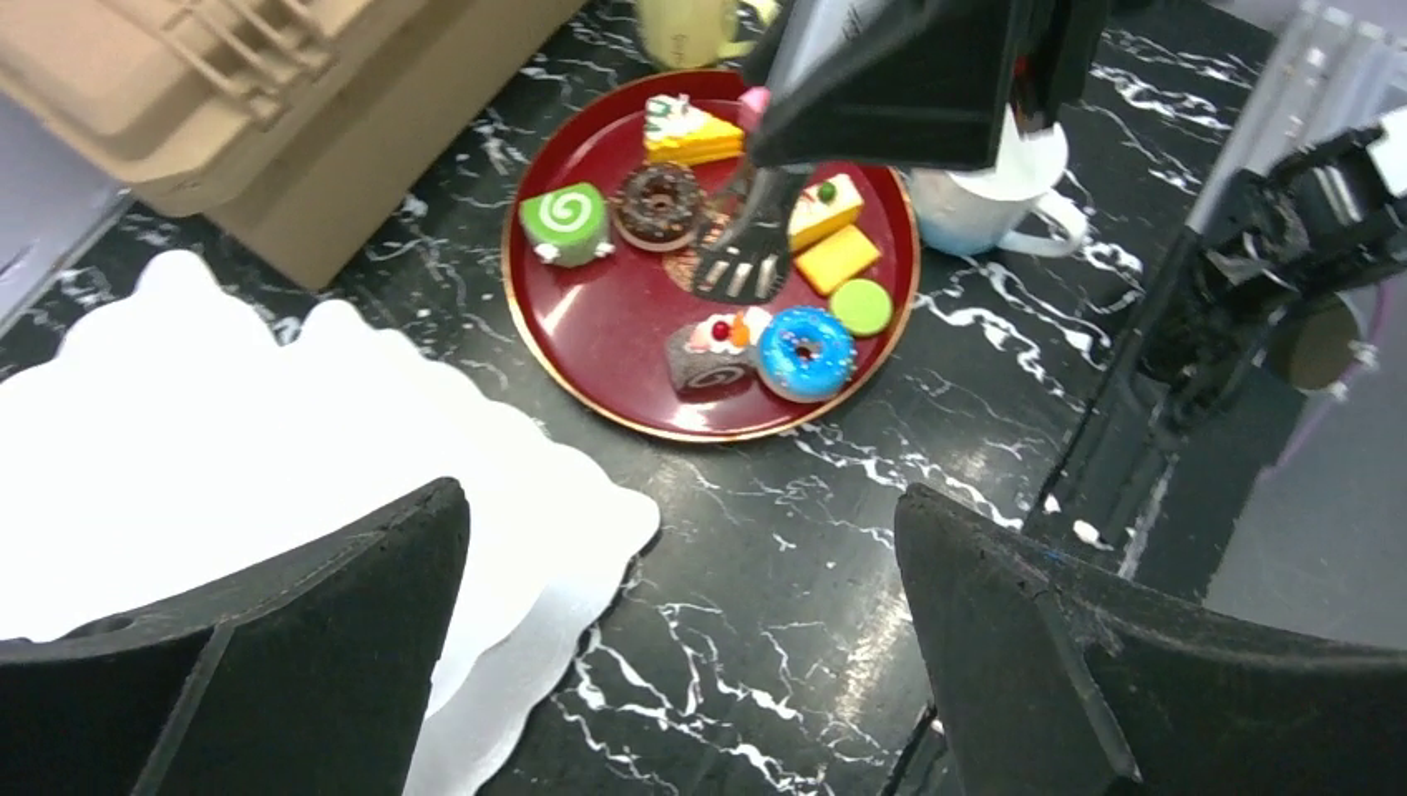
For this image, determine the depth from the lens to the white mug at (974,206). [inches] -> about 18.9 in
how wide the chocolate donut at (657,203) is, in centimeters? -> about 6.1 cm
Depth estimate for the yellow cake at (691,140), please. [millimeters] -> about 538 mm
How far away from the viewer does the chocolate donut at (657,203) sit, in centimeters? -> about 53.0 cm
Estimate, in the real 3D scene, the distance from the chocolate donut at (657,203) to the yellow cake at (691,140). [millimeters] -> about 56 mm
